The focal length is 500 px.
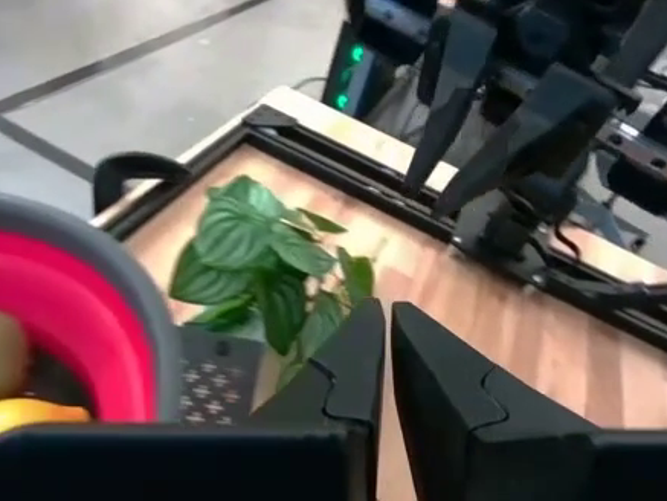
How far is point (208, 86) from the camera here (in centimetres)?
236.6

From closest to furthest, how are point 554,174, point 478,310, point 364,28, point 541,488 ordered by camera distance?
point 541,488 → point 554,174 → point 364,28 → point 478,310

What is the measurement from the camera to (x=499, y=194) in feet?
2.107

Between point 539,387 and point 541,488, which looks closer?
point 541,488

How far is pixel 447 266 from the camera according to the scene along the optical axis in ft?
1.992

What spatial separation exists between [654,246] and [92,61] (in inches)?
109.53

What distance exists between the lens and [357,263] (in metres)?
0.474

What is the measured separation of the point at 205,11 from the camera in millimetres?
2934

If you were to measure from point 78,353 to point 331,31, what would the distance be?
339.0 centimetres

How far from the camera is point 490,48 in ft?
0.667

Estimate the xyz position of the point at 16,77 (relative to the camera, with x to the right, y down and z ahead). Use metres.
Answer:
(-1.303, -0.711, 2.025)

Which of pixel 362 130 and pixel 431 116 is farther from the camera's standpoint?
pixel 362 130

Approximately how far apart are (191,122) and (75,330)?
2051 millimetres

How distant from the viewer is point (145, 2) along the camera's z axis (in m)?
2.818

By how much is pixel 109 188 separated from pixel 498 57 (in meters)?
0.446

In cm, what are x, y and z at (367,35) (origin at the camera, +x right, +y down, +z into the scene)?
(1.8, -11.3, 25.8)

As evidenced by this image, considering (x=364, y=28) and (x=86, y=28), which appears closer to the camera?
(x=364, y=28)

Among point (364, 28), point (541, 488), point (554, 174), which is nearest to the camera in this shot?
point (541, 488)

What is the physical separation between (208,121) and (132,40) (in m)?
0.737

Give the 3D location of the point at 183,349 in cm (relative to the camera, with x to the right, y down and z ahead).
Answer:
(-8.6, 5.7, 28.6)

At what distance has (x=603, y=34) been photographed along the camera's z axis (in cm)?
19.9

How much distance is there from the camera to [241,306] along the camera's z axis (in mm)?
359

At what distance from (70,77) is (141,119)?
1.316 ft
